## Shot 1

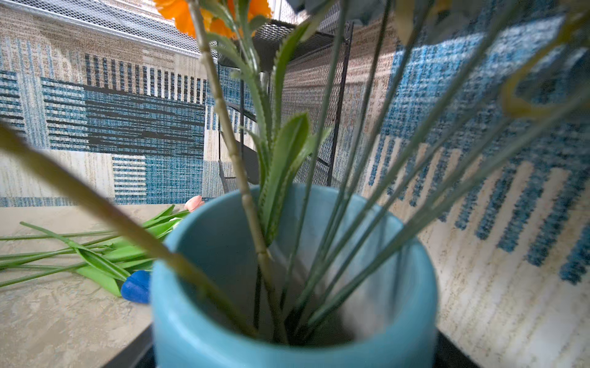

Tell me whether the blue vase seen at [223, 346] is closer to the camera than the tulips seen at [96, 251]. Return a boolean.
true
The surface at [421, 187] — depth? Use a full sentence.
The z-distance from the camera to the surface at [421, 187] is 20.5 centimeters.
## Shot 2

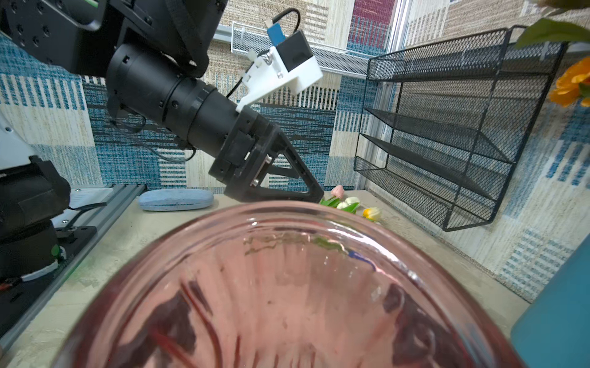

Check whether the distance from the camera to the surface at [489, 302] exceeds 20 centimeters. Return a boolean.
true
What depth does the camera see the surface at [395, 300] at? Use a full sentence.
From the viewpoint of this photo, the surface at [395, 300] is 9.6 centimeters away.
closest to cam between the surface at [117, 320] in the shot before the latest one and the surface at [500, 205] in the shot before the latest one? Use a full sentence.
Between the surface at [117, 320] in the shot before the latest one and the surface at [500, 205] in the shot before the latest one, the one that comes first in depth is the surface at [500, 205] in the shot before the latest one.
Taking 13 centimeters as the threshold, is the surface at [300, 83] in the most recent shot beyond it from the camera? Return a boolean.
true
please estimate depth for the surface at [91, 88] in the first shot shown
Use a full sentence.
Along the camera's viewing axis, the surface at [91, 88] in the first shot shown is 47.0 centimeters out.
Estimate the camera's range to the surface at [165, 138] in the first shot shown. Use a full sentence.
The surface at [165, 138] in the first shot shown sits 55.3 centimeters from the camera.
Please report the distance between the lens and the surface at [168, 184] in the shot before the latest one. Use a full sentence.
The camera depth at the surface at [168, 184] in the shot before the latest one is 58.9 centimeters.
